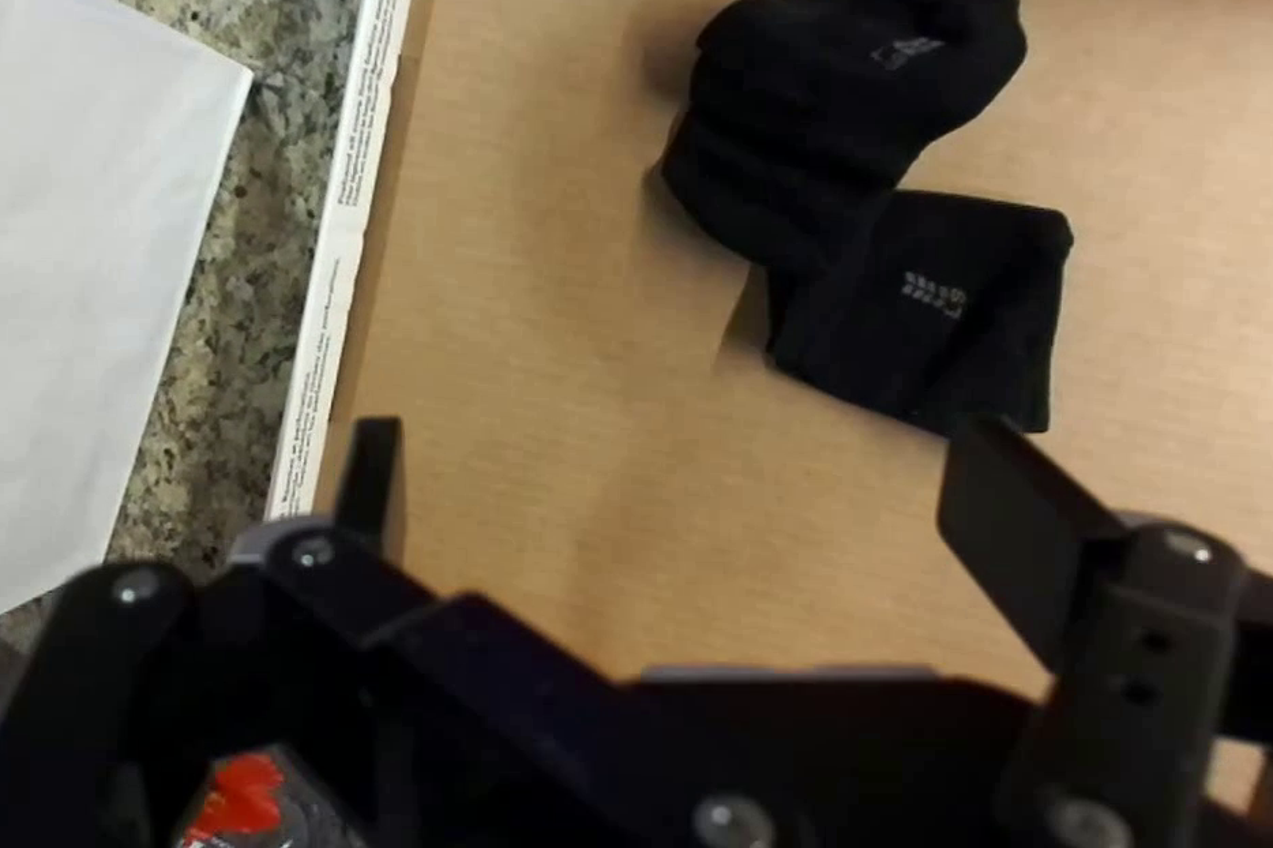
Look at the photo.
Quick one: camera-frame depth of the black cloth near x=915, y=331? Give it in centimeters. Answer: I'd estimate 36.6 centimeters.
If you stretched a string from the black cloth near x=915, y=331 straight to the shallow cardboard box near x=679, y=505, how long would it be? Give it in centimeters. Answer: It comes to 11.0 centimeters.
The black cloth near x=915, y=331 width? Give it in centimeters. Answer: Probably around 9.9 centimeters.
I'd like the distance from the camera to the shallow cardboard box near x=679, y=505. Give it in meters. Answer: Somewhere near 0.398 meters.
